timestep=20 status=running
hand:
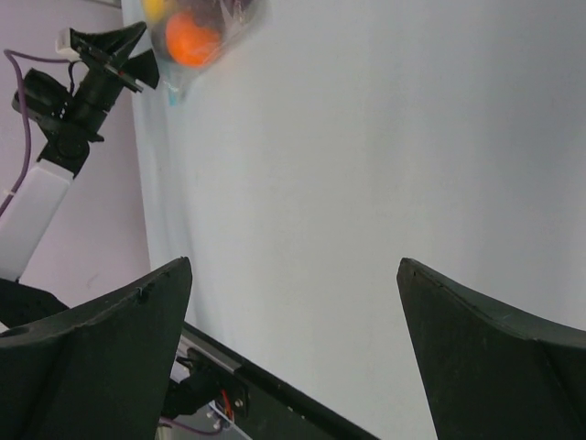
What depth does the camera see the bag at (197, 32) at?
approximately 50.1 centimeters
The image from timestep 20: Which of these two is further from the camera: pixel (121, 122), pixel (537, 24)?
pixel (121, 122)
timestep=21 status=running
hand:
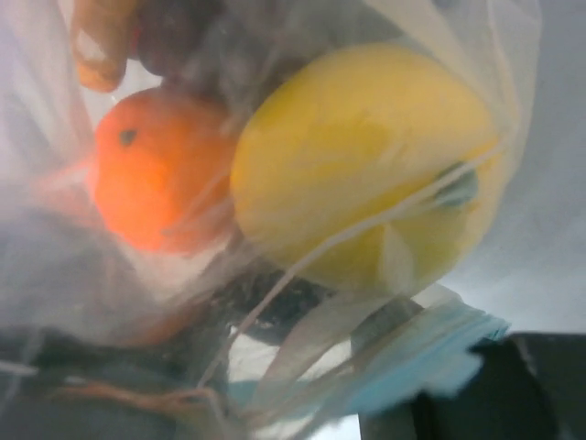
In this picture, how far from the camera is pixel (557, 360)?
approximately 3.2 centimeters
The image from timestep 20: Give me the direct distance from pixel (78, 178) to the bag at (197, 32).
approximately 46.8 centimeters
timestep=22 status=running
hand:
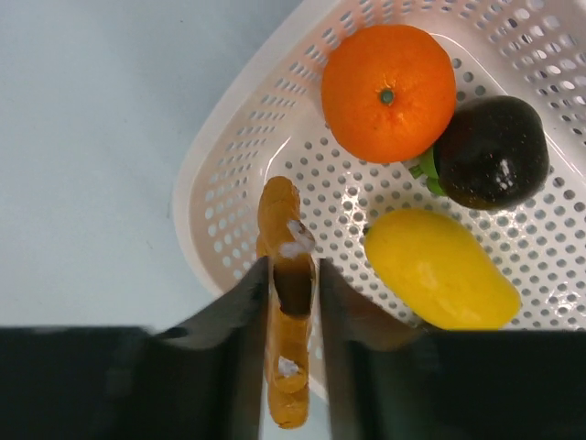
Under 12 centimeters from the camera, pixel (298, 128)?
no
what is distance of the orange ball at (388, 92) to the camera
approximately 18.0 centimeters
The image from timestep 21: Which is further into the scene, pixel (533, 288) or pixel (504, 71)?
pixel (533, 288)
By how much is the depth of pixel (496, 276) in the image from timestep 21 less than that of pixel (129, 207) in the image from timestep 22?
18.7 centimeters
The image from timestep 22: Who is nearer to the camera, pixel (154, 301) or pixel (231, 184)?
pixel (231, 184)
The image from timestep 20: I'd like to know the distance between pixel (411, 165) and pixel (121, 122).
approximately 71.9 centimeters
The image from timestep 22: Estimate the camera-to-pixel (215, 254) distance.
approximately 23.9 centimeters
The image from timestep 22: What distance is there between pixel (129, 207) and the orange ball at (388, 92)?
approximately 26.6 centimeters
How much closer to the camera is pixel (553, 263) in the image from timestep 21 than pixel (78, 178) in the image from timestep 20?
64.0 centimeters
